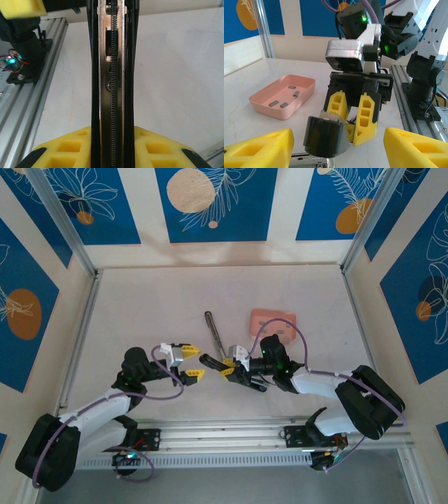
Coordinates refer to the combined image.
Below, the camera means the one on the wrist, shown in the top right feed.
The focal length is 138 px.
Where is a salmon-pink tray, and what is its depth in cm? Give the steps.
Location: (294, 108)
Edge pixels: (260, 113), (314, 79)
Span in pixels = √((314 - 260)² + (113 - 79)²) = 64 px
Real span ≈ 19.4 cm
Distance = focal length · real span / span in pixels = 138 · 19.4 / 64 = 41.8 cm
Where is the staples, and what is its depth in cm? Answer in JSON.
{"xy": [296, 93], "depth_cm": 47.0}
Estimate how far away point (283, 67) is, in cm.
69.3
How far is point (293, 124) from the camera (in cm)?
35.5
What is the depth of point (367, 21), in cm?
21.4
